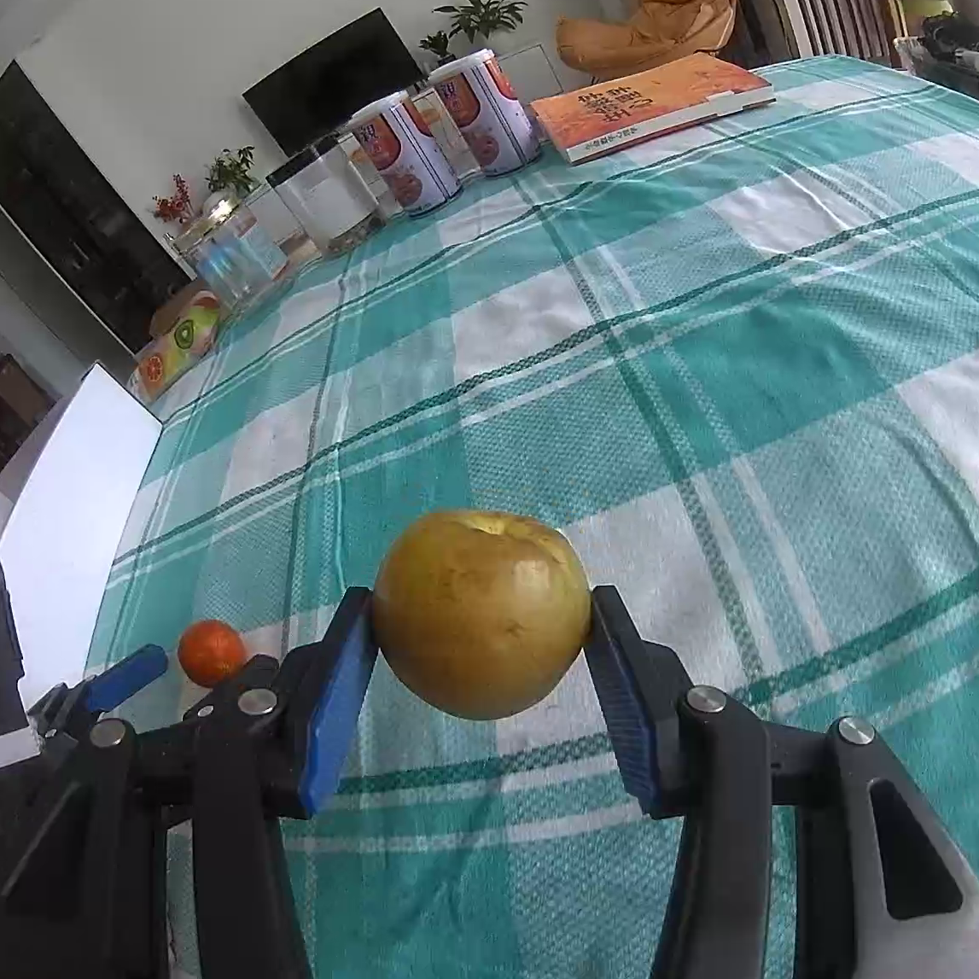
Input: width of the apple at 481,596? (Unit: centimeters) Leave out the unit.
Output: 4.5
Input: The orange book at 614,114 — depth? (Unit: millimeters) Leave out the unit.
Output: 366
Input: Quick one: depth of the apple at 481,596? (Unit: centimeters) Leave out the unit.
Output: 9.6
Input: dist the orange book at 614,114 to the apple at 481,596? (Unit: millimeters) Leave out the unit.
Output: 437
